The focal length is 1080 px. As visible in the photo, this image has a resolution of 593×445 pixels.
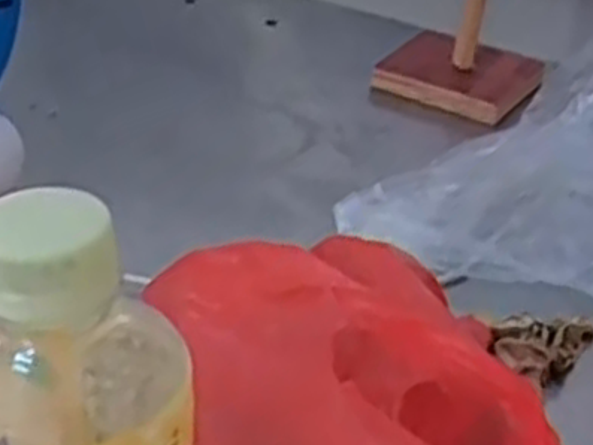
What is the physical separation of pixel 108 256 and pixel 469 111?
1.848 ft

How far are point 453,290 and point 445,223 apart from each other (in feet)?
0.125

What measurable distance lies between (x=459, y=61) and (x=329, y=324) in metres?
0.488

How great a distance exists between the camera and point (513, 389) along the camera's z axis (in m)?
0.367

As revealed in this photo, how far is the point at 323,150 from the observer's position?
0.724 m

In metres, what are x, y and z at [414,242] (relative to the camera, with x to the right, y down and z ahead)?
(0.065, 0.011, 0.592)

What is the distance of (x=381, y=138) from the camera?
751 mm

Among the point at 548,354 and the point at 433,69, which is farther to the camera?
the point at 433,69

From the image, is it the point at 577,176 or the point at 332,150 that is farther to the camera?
the point at 332,150

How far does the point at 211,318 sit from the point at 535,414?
12.2 cm

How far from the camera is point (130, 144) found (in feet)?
2.441

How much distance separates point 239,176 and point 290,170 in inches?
1.29

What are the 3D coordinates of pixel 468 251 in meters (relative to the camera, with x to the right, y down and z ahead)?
(0.094, 0.016, 0.587)

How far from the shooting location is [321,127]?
75.3cm

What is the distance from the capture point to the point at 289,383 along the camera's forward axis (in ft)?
1.146

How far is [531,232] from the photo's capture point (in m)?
0.600

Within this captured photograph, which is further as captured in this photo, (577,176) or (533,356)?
(577,176)

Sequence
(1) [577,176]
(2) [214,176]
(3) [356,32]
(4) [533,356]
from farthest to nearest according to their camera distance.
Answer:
(3) [356,32], (2) [214,176], (1) [577,176], (4) [533,356]

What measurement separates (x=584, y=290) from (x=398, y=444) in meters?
0.289

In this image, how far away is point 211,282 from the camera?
1.368ft

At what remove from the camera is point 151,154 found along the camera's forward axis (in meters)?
0.732

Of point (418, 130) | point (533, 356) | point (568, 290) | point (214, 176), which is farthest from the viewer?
point (418, 130)

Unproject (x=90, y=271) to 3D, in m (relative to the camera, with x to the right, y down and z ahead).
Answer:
(-0.045, 0.010, 0.239)
